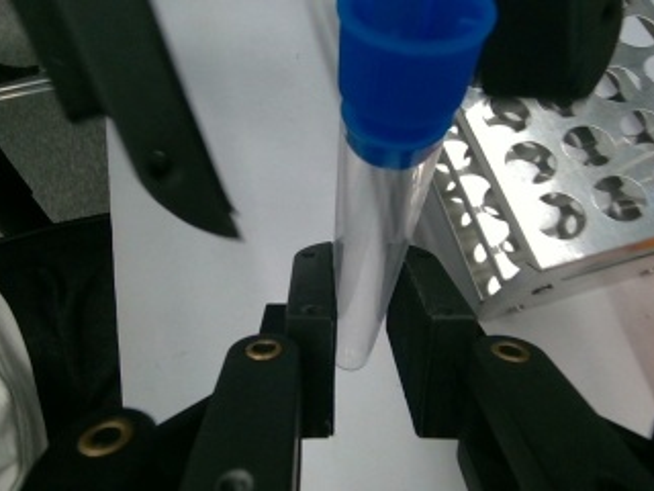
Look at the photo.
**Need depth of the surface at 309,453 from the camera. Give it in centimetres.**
Somewhere near 20.0cm.

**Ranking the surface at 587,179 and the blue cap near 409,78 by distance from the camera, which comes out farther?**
The surface at 587,179 lies farther out.

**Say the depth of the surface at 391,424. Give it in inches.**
The depth is 8.0in.

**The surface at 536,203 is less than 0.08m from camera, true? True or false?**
False

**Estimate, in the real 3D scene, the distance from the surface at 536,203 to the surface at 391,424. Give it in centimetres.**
It's about 11.5cm.

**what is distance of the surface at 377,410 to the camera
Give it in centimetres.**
Around 20.6cm.

